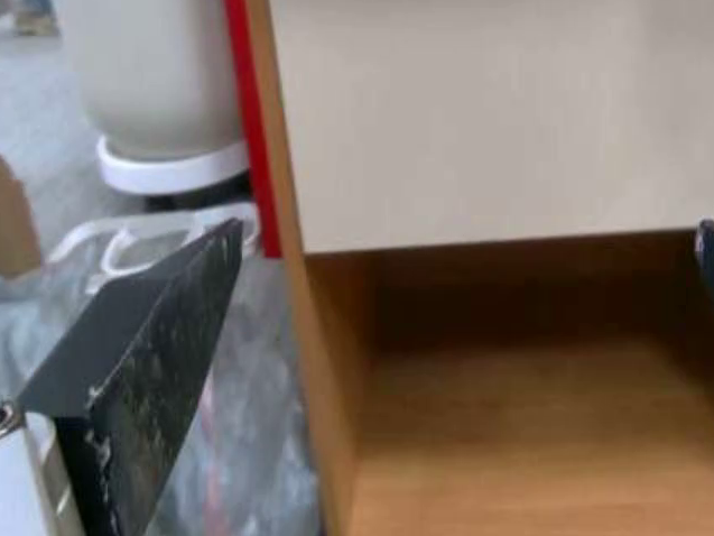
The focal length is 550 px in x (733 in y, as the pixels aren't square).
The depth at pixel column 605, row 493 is 44.0 cm.
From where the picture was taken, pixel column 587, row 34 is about 26.4 cm away.
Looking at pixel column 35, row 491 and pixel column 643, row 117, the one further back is pixel column 643, row 117.
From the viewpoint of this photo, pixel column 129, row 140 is 96.5 cm away.
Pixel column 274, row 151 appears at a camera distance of 31.7 cm.
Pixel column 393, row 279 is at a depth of 67.5 cm.
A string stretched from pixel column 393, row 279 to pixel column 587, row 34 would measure 42.9 cm.
